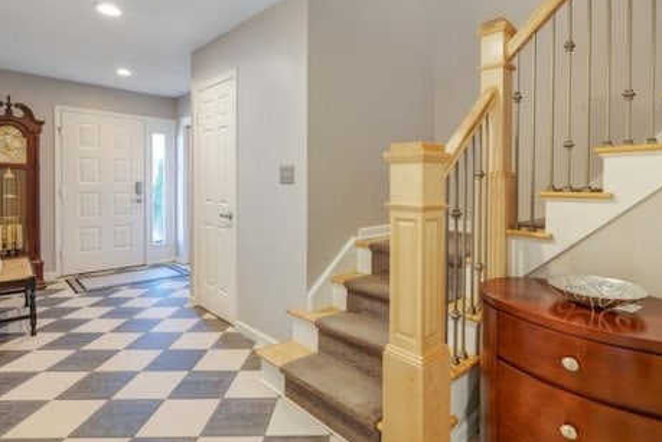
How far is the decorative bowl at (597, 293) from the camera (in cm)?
135.3
